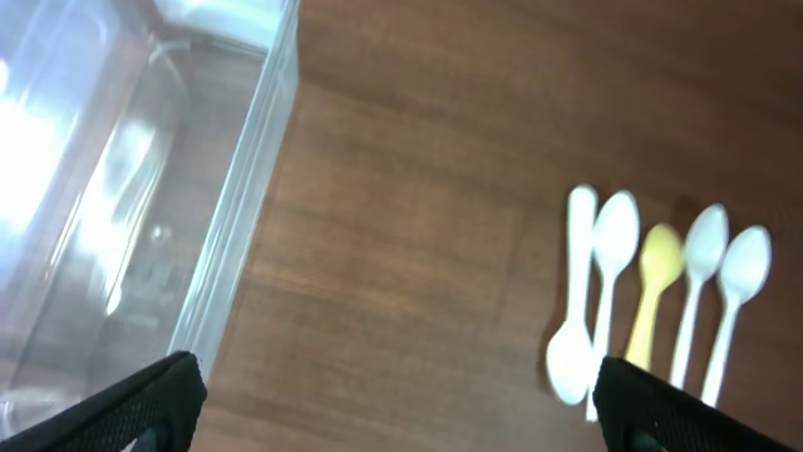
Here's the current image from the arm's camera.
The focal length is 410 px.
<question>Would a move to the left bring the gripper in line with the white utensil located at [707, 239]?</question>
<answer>nope</answer>
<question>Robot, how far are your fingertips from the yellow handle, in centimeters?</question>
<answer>about 28.2 cm</answer>
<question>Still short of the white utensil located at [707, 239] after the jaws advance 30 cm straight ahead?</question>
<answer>nope</answer>
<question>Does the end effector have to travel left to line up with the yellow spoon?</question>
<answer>nope</answer>
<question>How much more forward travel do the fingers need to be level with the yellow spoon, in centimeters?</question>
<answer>about 20.6 cm</answer>
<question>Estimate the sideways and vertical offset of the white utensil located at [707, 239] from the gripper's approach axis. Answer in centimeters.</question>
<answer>right 24.1 cm, down 7.0 cm</answer>
